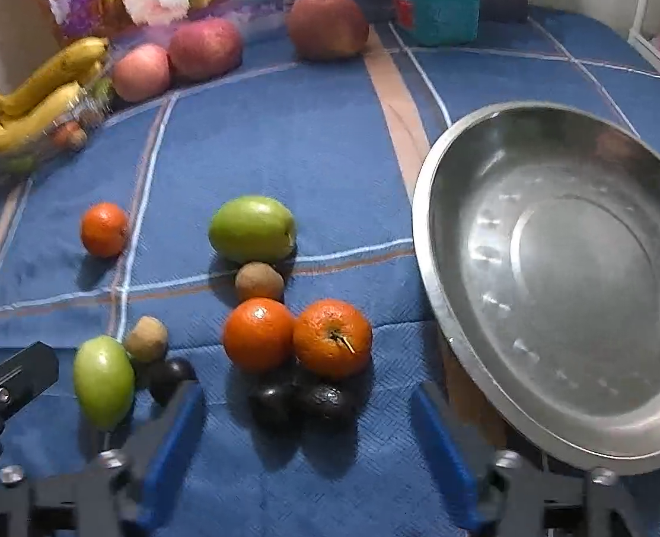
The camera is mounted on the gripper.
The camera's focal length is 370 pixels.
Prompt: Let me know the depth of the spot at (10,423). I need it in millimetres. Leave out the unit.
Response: 176

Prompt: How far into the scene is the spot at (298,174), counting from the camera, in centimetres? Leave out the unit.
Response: 23.7

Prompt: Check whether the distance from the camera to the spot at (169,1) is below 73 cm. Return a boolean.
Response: True

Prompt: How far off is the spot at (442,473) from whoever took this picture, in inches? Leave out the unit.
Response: 3.1

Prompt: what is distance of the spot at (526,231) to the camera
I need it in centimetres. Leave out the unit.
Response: 19.8

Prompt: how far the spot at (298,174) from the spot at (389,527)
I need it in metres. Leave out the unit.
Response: 0.214

